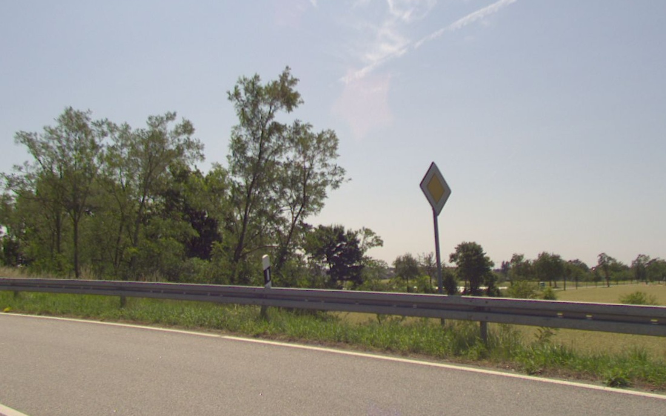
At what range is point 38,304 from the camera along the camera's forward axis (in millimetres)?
13367

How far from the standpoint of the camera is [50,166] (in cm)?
2530

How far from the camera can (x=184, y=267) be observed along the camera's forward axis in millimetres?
18960

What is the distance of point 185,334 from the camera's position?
9865 mm

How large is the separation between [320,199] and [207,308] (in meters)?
8.51

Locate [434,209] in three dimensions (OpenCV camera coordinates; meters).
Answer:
(1.46, 0.03, 8.90)

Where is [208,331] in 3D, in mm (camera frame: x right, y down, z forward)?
(-2141, 2051, 10125)

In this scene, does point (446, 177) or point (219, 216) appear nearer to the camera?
point (446, 177)

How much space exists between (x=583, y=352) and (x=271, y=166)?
11.9 m

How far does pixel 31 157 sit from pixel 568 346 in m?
21.6

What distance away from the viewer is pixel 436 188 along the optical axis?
9.03 m

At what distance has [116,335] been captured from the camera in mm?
9794

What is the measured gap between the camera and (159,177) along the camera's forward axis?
20906 millimetres

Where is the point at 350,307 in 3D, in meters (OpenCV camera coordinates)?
(0.25, 1.45, 9.03)

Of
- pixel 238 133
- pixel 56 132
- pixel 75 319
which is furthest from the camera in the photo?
pixel 56 132

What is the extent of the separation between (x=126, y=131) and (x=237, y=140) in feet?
31.4

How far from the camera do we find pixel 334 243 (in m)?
20.6

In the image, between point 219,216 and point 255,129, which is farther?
point 219,216

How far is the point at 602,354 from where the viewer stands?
22.5 feet

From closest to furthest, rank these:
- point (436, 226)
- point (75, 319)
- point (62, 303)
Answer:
1. point (436, 226)
2. point (75, 319)
3. point (62, 303)

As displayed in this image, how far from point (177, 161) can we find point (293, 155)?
18.2 feet

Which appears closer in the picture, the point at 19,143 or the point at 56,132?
the point at 19,143

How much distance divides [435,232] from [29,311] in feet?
31.2
